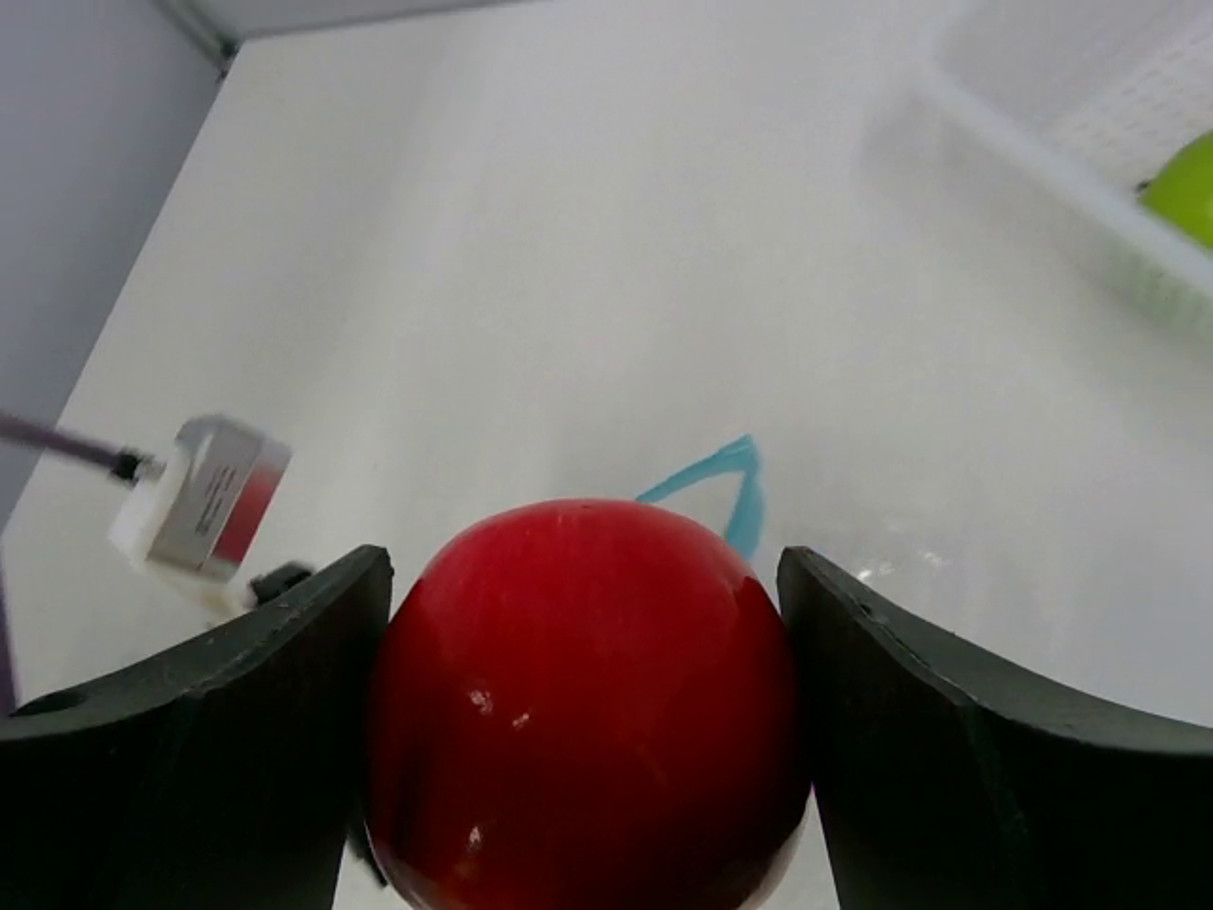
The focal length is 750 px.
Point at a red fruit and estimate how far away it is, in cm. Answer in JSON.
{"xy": [582, 740], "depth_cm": 10.4}
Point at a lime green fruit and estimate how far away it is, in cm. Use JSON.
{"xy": [1177, 194], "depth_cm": 31.7}
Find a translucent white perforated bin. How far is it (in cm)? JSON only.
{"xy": [1071, 99], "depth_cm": 41.4}
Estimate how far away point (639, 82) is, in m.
0.552
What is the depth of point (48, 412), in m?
0.701
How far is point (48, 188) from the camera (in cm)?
68.0
